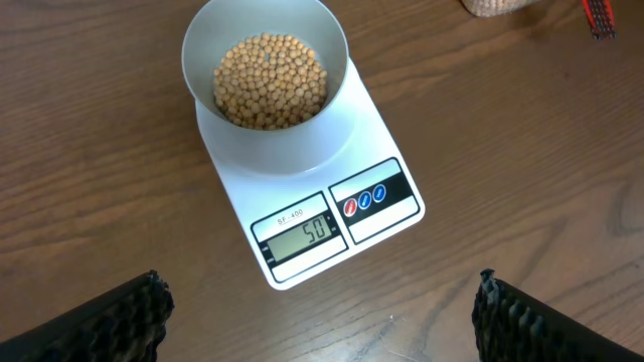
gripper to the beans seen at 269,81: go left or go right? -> left
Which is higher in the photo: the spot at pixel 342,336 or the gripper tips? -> the gripper tips
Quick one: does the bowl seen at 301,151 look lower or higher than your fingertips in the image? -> higher
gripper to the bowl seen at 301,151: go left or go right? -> left
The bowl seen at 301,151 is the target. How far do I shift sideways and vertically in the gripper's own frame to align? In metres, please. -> left by 0.019 metres, down by 0.024 metres
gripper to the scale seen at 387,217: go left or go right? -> right
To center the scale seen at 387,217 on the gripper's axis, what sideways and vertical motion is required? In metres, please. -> right by 0.057 metres, down by 0.084 metres
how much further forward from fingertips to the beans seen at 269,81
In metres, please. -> 0.208 metres
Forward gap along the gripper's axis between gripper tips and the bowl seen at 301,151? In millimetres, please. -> 182 millimetres
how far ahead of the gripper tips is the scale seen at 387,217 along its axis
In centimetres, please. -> 17.6 centimetres
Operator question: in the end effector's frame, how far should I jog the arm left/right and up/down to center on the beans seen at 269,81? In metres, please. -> left by 0.045 metres, up by 0.027 metres
